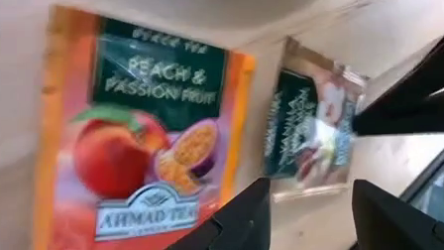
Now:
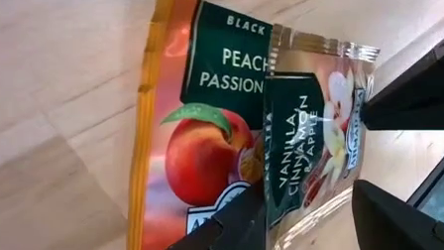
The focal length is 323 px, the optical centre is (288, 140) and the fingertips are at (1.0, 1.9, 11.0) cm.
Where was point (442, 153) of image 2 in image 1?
[419, 170]
